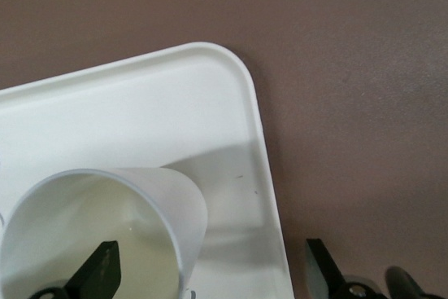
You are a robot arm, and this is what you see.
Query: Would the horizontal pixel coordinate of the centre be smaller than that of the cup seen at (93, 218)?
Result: no
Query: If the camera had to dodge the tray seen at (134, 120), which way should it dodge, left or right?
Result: right
